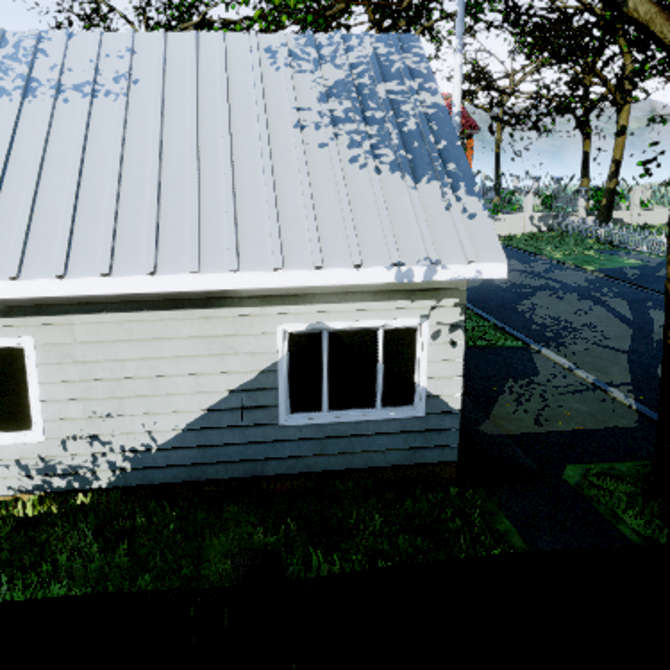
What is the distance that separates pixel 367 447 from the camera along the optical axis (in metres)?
8.11

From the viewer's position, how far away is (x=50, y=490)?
7.38 m

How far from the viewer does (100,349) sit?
22.8 feet

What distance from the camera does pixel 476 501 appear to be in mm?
8073

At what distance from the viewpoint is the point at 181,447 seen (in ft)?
24.9

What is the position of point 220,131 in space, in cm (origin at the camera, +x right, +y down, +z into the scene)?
(-160, -285, 762)

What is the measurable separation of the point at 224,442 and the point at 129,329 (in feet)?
6.41

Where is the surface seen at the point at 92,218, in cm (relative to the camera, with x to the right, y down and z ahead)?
(-295, -141, 659)

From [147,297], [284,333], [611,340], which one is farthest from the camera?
[611,340]

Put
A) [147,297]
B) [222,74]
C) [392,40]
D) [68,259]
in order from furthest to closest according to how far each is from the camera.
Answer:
1. [392,40]
2. [222,74]
3. [147,297]
4. [68,259]

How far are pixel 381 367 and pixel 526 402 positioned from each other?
4.68 m

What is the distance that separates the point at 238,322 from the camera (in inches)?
284

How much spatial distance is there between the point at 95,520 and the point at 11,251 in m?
3.41

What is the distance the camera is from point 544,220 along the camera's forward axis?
33.6 metres

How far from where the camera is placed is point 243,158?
293 inches

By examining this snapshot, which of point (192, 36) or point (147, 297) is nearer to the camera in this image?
point (147, 297)

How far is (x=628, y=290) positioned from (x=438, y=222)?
15881mm

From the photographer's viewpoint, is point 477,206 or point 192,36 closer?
point 477,206

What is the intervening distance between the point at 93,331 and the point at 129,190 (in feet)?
5.99

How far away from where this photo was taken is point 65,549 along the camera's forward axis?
21.5 feet

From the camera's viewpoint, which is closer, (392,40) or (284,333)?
(284,333)

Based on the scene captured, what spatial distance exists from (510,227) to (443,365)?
27510 millimetres

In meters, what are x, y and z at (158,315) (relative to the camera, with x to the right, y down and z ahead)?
(-2.21, -0.25, 6.96)
